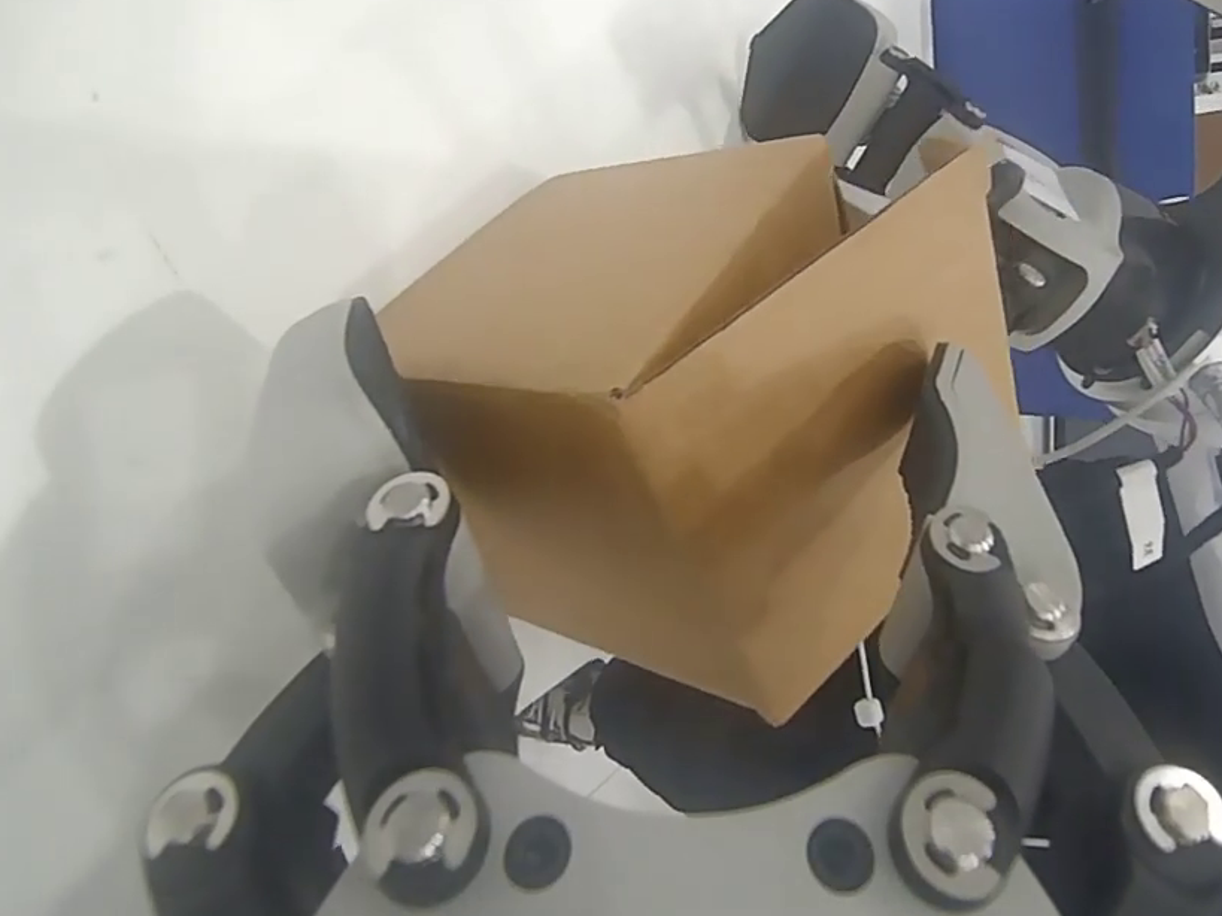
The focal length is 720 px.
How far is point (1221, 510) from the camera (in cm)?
22.3
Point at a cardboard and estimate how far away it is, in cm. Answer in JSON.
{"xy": [667, 373], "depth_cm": 9.7}
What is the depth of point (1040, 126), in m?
0.45
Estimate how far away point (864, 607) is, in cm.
13.7
